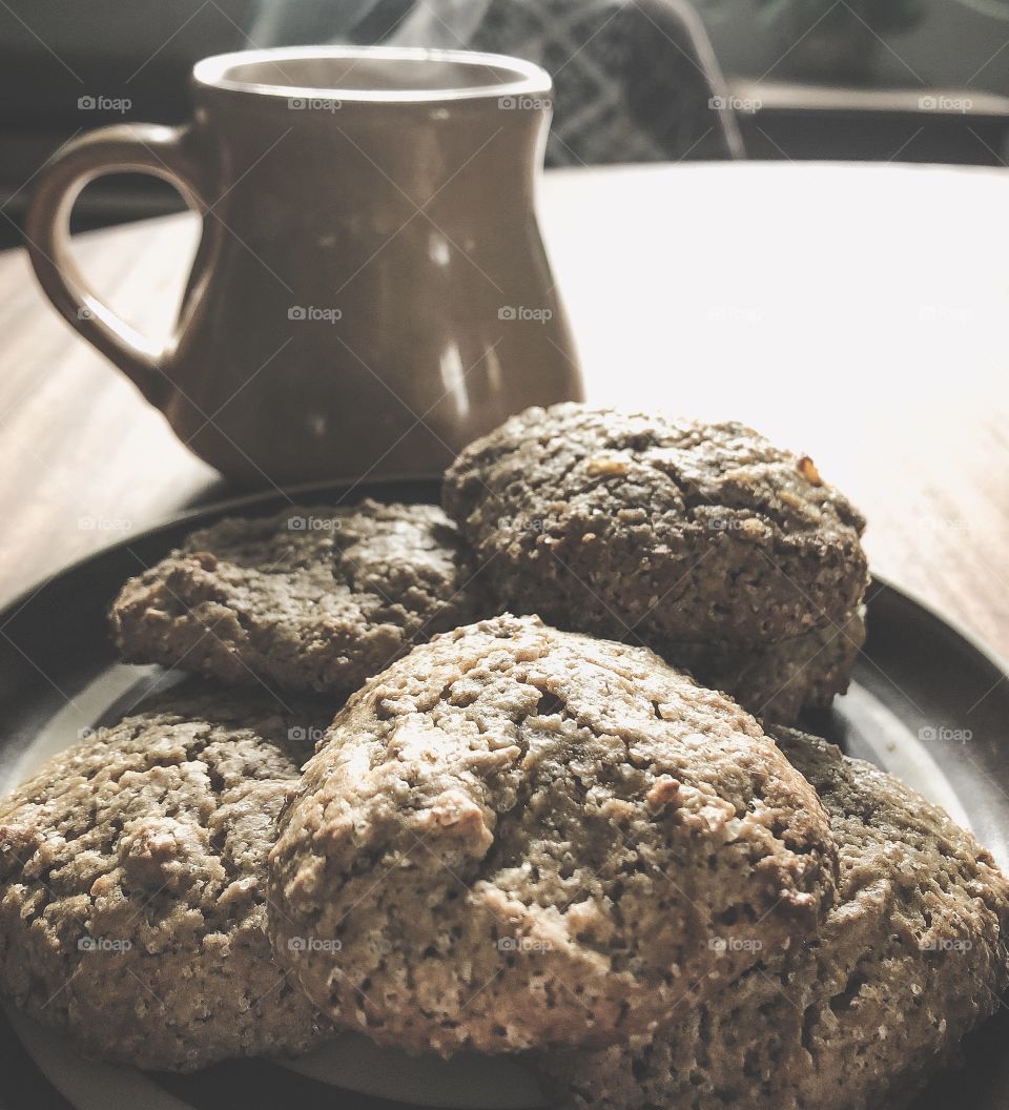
Q: distance between the mug rim at pixel 469,59 and the textured biscuit crust at pixel 536,846?
Answer: My estimate is 20.1 cm.
What's the camera-distance offset of the mug handle at pixel 56,237 beyond the textured biscuit crust at pixel 536,846?
Answer: I'd say 11.4 cm.
Let me check the distance from the mug handle at pixel 56,237 to the brown mug at pixel 336,260.
Answer: Around 6.2 cm, point to point.
ok so the mug rim and the spot at 569,933, which one is further away from the camera in this shot
Answer: The mug rim, I'd say.
Find the distance between the brown mug at pixel 336,260 and the camera.
Answer: 36.2 cm.
Quick one: depth of the spot at 439,613?
Answer: I'd estimate 30.7 cm.
What's the depth to the spot at 532,366?
Answer: It's about 37.5 cm away.
